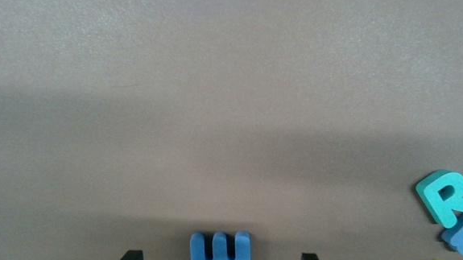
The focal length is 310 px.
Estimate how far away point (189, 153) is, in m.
0.183
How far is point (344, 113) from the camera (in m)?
0.181
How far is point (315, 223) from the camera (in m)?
0.196
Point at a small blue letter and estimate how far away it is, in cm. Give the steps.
Location: (220, 252)
Edge pixels: (189, 253), (250, 251)
Span in pixels = √((250 - 189)² + (253 - 251)²) = 61 px
Real span ≈ 3.7 cm
Distance from the camera = focal length · real span / span in pixels = 310 · 3.7 / 61 = 18.8 cm
